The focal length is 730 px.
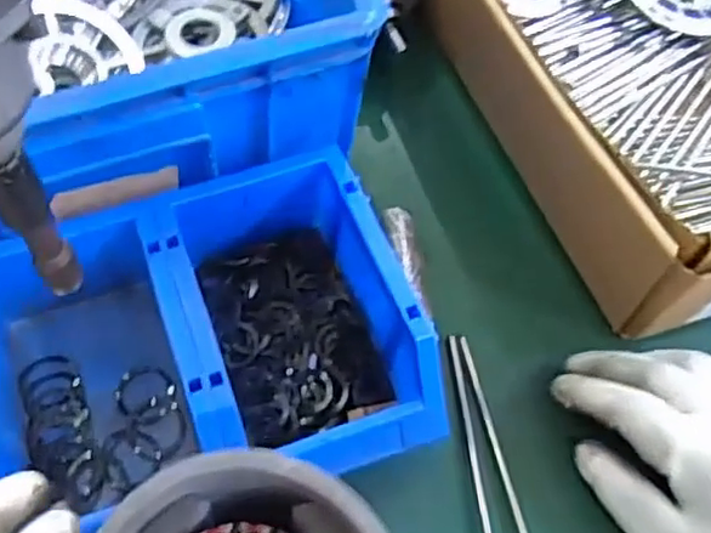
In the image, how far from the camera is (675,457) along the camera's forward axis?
34.9 centimetres

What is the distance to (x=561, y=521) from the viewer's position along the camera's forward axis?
0.384 meters

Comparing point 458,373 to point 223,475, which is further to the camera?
point 458,373

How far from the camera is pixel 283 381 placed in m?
0.392

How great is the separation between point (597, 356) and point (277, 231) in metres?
0.178

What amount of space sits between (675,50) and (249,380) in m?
0.342

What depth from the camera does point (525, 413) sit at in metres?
0.404

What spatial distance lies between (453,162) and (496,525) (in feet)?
0.702

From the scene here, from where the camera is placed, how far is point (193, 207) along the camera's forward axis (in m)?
0.378

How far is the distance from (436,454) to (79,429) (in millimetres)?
185

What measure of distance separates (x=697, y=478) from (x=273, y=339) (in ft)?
0.667

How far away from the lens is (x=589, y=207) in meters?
0.402

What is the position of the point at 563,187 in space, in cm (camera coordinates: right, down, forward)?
(11.3, -4.5, 42.4)

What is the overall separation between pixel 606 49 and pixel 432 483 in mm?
299

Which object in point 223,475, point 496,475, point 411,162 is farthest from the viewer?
point 411,162

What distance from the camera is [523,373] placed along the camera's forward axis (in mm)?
413

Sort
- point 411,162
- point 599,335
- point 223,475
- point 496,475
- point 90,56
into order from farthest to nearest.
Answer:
point 411,162 > point 599,335 > point 496,475 > point 90,56 > point 223,475

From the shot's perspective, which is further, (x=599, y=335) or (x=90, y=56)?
(x=599, y=335)

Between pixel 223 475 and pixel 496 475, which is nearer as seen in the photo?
pixel 223 475

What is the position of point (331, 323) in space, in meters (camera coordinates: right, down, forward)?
(-0.015, 0.031, 0.412)

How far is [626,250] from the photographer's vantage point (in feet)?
1.250

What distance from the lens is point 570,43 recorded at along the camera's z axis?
0.490 m

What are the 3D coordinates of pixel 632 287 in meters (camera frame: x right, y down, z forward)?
(0.136, 0.008, 0.393)
